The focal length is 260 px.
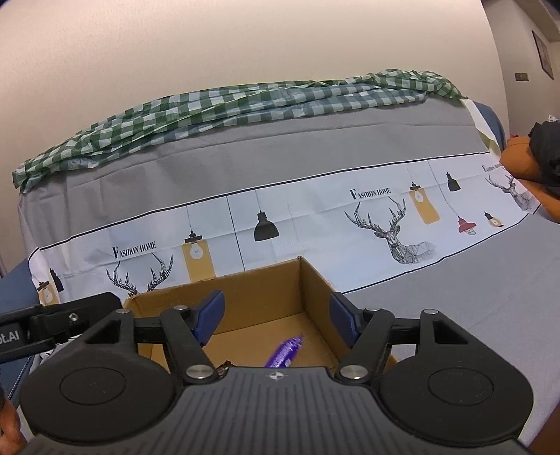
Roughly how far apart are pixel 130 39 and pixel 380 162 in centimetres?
91.3

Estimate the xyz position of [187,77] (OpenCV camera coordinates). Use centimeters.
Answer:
(-29.1, -49.9, 68.6)

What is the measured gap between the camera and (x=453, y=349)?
5.6 centimetres

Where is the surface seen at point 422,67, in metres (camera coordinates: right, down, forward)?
(0.646, -0.746, 0.855)

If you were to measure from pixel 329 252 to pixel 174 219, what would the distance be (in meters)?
0.377

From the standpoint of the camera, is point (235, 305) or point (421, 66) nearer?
point (235, 305)

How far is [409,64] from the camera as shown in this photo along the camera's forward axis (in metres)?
0.836

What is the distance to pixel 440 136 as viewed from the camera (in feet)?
2.494

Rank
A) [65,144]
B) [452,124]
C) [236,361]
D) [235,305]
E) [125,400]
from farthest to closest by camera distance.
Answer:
1. [452,124]
2. [65,144]
3. [235,305]
4. [236,361]
5. [125,400]

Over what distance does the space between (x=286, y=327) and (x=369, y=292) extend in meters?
0.192

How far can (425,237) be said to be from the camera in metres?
0.619

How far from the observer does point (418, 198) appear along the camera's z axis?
0.679m

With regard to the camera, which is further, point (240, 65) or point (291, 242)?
point (240, 65)

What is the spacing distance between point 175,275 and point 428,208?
705 mm

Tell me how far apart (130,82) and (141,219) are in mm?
482

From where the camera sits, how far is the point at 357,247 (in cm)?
61.5

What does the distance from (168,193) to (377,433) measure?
63.1 centimetres

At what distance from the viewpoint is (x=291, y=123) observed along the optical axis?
25.58 inches

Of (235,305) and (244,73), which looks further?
(244,73)

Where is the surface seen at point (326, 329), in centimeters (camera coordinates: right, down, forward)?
(6.8, 13.5, 34.7)

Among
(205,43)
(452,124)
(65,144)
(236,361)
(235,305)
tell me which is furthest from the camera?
(452,124)

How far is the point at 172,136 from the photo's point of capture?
1.877 ft

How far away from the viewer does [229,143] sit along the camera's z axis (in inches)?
24.08
